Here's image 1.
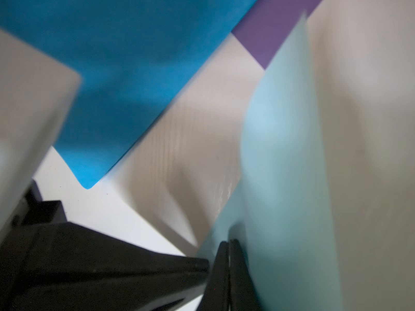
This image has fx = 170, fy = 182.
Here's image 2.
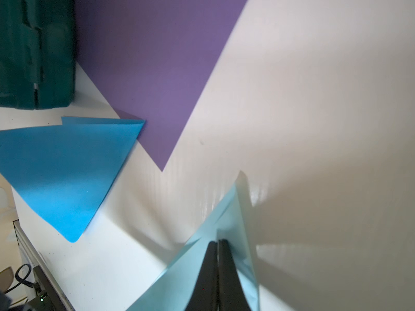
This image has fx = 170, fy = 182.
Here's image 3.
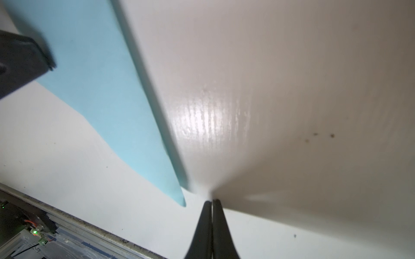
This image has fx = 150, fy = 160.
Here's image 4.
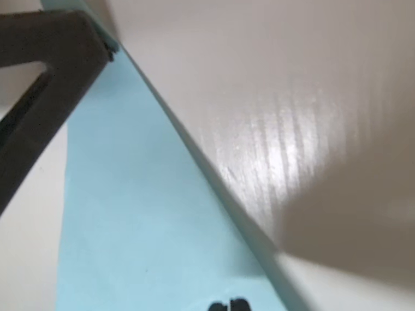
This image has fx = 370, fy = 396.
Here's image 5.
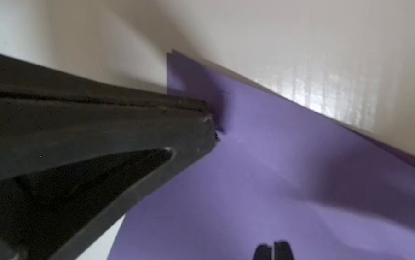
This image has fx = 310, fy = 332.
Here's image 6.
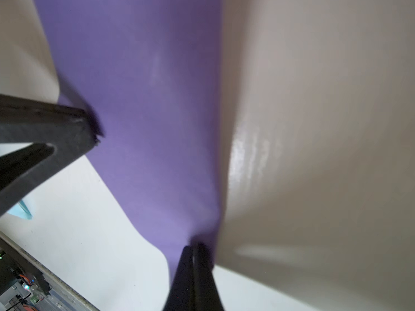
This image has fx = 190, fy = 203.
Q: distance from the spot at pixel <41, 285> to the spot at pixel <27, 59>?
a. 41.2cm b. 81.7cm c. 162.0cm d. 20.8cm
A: a
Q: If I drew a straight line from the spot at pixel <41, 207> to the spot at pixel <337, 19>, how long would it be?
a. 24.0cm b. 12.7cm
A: a
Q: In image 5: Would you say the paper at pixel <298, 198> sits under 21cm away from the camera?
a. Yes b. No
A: a
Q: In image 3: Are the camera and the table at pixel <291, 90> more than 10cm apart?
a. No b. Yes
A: a
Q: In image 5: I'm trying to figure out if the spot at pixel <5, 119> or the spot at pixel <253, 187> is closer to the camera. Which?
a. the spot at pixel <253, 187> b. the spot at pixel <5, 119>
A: b
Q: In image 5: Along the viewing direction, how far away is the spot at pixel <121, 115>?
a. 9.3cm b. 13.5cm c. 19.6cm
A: a
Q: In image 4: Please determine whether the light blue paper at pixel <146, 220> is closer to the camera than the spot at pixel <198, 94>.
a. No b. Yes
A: a
